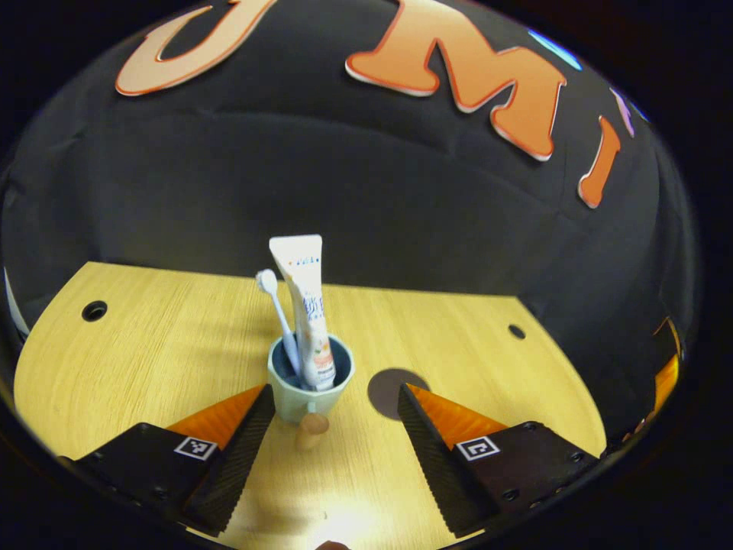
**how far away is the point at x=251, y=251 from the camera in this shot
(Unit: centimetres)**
I'd estimate 36.9 cm.

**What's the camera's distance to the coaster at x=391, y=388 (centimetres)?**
Around 31.1 cm.

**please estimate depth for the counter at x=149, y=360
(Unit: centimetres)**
The counter at x=149, y=360 sits about 20.9 cm away.

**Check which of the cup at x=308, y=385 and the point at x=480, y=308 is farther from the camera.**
That's the point at x=480, y=308.

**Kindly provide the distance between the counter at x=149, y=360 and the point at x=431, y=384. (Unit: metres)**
Just about 0.414 m.

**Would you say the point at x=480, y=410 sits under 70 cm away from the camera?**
Yes

